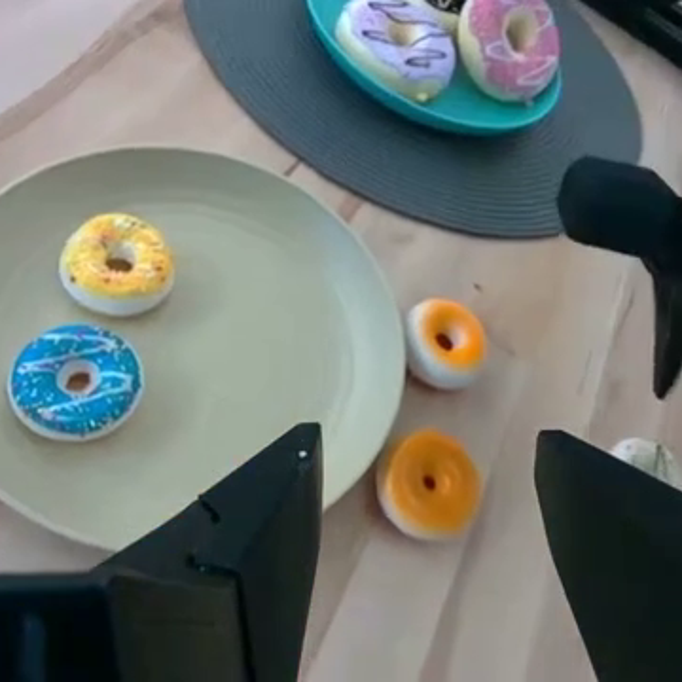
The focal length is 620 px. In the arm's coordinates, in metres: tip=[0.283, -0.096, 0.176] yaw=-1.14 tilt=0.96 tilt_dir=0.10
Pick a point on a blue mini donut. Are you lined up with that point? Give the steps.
Blue mini donut: at (72, 379)
Going straight down, the gripper lands at: (225, 597)
Gap right in the picture: about -0.075 m
Gap up in the picture: about 0.075 m
Picture right, in the arm's axes = (cos(yaw), sin(yaw)) = (cos(-1.14), sin(-1.14)) = (0.418, -0.909)
Picture up, in the arm's axes = (-sin(yaw), cos(yaw)) = (0.909, 0.418)
Move = gap right * picture right + gap up * picture up = -0.075 * (0.418, -0.909) + 0.075 * (0.909, 0.418) = (0.037, 0.100) m
New position = tip + move = (0.283, -0.096) + (0.037, 0.100) = (0.320, 0.004) m
Length of the move = sqrt(0.037^2 + 0.100^2) = 0.107 m
Lined up (within 0.02 m)? 0.107 >= 0.02, so no
